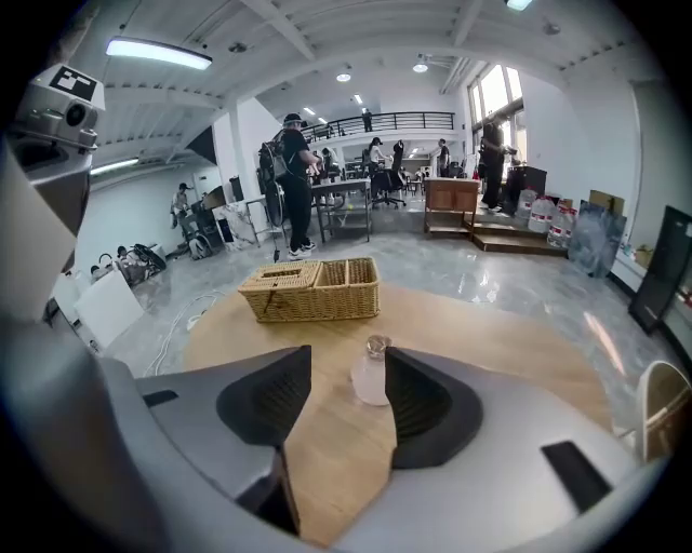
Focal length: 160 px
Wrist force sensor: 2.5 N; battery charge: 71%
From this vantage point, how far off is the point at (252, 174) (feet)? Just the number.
8.1

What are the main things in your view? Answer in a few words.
Wicker basket, small bottle, round table, people, desks, water jugs

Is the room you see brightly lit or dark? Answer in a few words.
Brightly lit

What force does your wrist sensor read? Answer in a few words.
2.5 N

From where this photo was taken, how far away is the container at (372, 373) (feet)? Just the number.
0.6

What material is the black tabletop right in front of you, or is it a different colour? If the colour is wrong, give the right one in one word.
Tan

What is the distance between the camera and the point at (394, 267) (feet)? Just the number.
5.0

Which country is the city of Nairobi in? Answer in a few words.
Kenya

